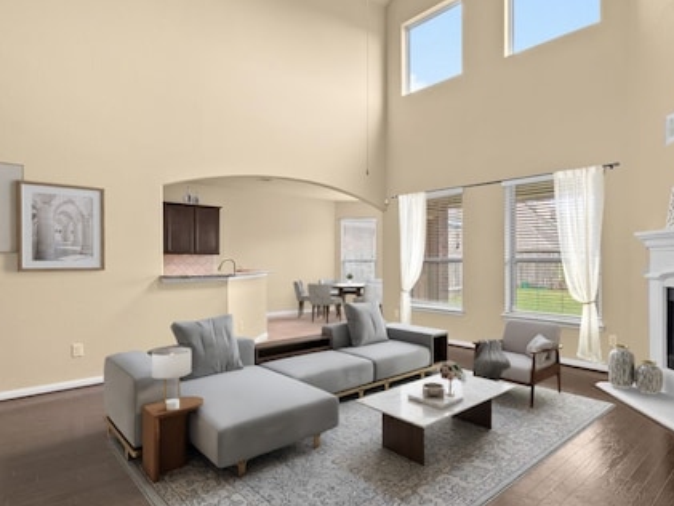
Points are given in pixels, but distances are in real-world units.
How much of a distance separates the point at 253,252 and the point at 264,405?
24.9 feet

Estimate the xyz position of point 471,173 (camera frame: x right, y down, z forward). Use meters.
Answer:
(2.01, -1.17, 6.26)

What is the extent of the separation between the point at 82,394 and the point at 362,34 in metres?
6.56

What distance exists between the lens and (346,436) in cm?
331

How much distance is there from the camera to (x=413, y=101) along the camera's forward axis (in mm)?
7215

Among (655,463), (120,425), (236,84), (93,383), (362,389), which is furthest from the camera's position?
(236,84)

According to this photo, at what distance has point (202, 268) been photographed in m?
8.54

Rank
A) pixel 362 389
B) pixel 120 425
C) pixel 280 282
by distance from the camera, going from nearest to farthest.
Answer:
pixel 120 425 < pixel 362 389 < pixel 280 282

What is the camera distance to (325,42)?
691cm

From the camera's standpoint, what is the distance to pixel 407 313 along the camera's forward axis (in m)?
7.28

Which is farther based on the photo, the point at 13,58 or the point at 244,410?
the point at 13,58

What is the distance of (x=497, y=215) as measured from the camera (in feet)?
19.5

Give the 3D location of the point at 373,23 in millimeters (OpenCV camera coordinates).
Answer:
(677, -4007, 7580)

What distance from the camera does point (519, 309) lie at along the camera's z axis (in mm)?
5797

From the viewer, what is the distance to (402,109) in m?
7.42

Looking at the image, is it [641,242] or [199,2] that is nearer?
[641,242]

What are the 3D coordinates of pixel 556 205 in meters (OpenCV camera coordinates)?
(2.78, -0.60, 5.20)

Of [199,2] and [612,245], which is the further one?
[199,2]

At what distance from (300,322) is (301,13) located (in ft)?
18.6

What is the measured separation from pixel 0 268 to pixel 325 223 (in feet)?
24.8

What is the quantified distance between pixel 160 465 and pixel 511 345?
333cm

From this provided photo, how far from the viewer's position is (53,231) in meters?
4.80

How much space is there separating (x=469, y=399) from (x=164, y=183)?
433cm
